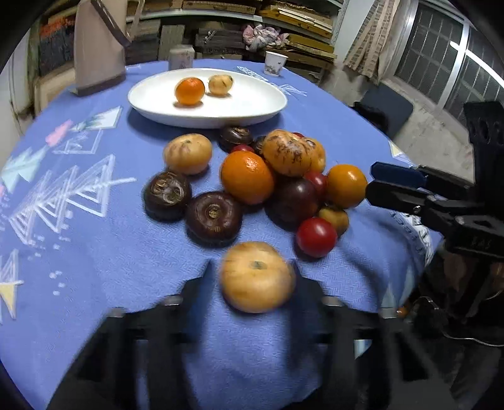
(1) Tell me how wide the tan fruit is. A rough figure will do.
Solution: 4 centimeters.
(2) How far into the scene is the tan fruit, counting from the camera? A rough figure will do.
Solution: 10 centimeters.
